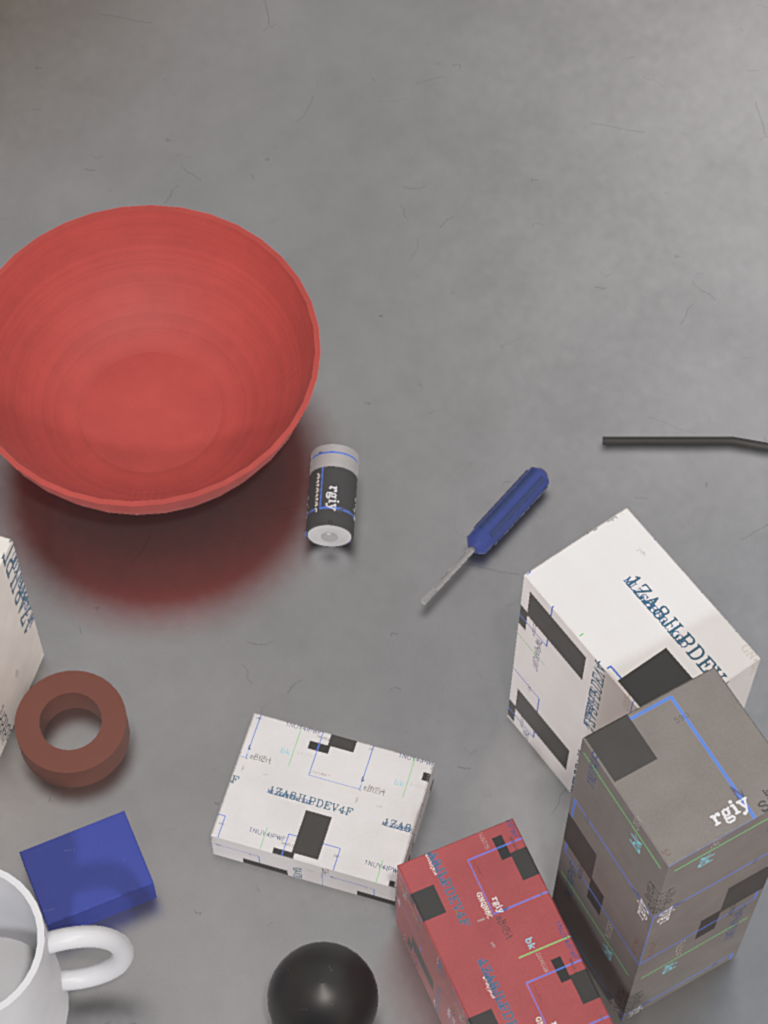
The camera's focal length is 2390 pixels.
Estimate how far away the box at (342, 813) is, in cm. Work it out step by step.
Physical span ≈ 9.7 cm
Edges: (230, 781), (416, 834)
Apparent span = √((416 − 230)² + (834 − 781)²) = 193 px
Depth = focal length × physical span / apparent span = 2390 × 9.7 / 193 = 120.1 cm
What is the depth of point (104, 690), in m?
1.23
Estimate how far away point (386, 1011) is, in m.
1.17
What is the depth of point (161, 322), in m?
1.35
